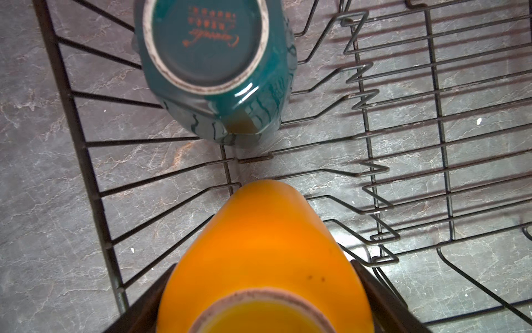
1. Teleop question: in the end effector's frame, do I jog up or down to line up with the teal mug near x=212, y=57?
up
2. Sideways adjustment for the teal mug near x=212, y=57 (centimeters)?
left by 1.9 cm
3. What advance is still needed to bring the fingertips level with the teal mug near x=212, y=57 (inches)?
about 0.6 in
